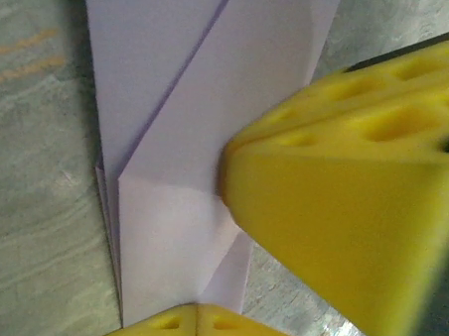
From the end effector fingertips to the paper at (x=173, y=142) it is 4.8 cm.
